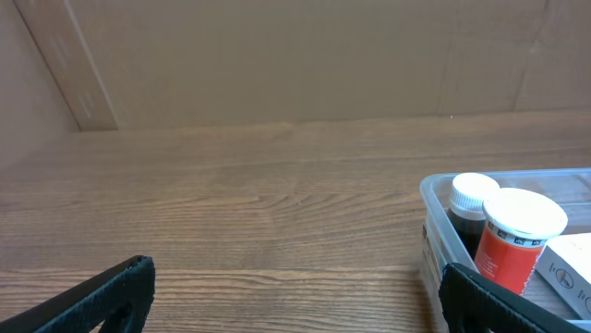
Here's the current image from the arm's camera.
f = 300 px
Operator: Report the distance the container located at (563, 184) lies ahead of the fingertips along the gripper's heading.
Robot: Around 14.1 centimeters to go.
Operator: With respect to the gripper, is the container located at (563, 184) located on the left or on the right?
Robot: That's right.
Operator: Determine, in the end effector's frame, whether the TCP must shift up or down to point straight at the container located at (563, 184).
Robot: You'd move down.
